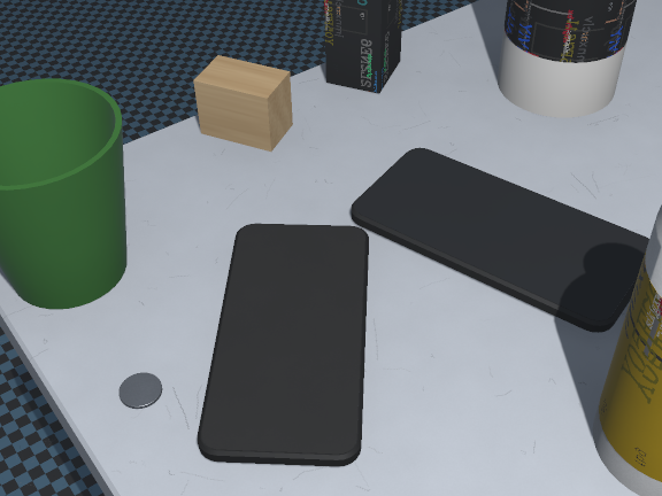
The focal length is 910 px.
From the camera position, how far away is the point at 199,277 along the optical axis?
1.572 feet

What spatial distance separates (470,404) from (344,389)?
0.058 metres

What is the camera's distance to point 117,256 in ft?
1.524

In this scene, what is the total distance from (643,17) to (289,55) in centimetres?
131.6

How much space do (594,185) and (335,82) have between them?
184 millimetres

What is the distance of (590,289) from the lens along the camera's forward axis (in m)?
0.456

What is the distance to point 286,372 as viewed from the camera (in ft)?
1.383

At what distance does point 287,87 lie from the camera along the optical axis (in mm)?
553

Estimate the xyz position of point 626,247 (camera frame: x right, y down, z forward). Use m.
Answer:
(0.155, 0.000, 0.478)

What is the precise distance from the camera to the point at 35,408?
1269 millimetres

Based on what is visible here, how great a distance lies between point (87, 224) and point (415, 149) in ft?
0.673

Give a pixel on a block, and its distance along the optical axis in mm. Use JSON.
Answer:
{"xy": [244, 102], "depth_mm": 539}

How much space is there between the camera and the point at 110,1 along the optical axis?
2.099 metres

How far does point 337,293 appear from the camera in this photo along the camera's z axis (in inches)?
18.02

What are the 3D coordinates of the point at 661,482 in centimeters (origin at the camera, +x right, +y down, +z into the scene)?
(13.4, 9.5, 36.9)

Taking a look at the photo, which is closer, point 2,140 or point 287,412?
point 287,412

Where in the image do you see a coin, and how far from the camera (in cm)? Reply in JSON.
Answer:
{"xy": [140, 390], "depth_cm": 42.3}

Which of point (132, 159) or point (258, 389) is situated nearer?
point (258, 389)

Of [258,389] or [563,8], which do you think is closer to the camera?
[258,389]

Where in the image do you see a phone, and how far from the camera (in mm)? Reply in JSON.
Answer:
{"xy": [506, 237], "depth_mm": 485}
